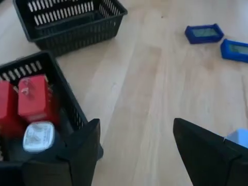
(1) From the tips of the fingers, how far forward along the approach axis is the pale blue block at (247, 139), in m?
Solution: Roughly 0.043 metres.
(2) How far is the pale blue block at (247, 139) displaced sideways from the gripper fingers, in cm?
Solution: Something like 11.6 centimetres to the right.
